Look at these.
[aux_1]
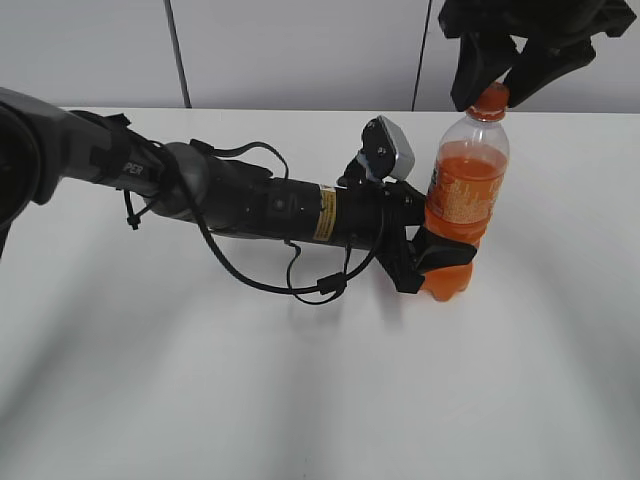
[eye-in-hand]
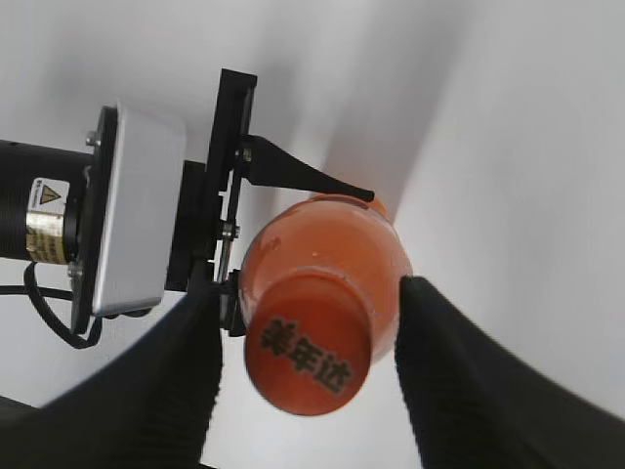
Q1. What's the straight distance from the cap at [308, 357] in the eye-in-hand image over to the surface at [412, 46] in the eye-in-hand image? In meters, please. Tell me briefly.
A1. Looks like 0.264 meters.

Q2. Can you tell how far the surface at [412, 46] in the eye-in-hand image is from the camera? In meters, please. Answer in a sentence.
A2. I'd say 0.318 meters.

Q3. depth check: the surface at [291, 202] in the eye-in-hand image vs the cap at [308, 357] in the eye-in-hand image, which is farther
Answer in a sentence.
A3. I'd go with the surface at [291, 202] in the eye-in-hand image.

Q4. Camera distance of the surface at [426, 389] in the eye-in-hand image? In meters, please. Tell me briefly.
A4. About 0.096 meters from the camera.

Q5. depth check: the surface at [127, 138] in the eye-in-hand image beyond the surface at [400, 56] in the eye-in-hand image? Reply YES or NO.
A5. NO.

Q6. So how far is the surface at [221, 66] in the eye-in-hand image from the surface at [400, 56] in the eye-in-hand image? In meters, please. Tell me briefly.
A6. About 0.122 meters.

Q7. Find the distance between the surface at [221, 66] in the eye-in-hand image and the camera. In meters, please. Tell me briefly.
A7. About 0.332 meters from the camera.

